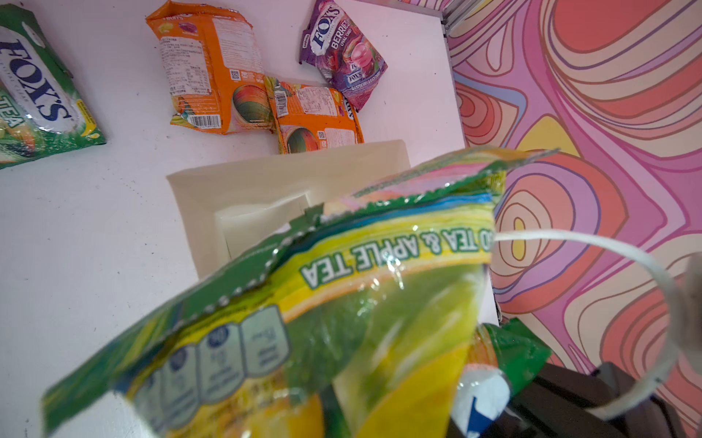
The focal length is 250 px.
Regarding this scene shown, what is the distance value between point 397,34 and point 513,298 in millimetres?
625

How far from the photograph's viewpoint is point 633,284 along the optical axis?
41.1 cm

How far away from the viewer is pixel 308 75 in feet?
1.329

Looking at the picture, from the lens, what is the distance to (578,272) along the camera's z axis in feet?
1.571

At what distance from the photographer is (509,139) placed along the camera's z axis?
1.786 ft

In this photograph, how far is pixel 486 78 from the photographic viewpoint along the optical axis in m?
0.565

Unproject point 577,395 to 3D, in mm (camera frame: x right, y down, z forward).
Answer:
(98, 74, 108)

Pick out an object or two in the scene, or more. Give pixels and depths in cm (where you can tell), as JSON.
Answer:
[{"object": "orange pouch", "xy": [212, 68], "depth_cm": 30.2}, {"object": "cord handle", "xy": [607, 243]}, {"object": "purple pouch", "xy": [342, 53], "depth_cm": 39.1}]

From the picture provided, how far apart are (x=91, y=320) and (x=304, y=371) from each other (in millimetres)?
354

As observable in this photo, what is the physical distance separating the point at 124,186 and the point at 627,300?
0.772 meters

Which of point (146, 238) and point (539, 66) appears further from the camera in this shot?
point (539, 66)

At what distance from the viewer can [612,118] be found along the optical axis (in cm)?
39.8

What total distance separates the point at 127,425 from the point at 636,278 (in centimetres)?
74.7

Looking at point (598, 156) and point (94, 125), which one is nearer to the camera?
point (94, 125)

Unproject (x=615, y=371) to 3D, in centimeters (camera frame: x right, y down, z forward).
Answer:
(13.1, 7.3, 12.3)

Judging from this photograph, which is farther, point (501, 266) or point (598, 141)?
point (501, 266)

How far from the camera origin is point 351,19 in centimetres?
41.8

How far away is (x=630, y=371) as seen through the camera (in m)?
0.433
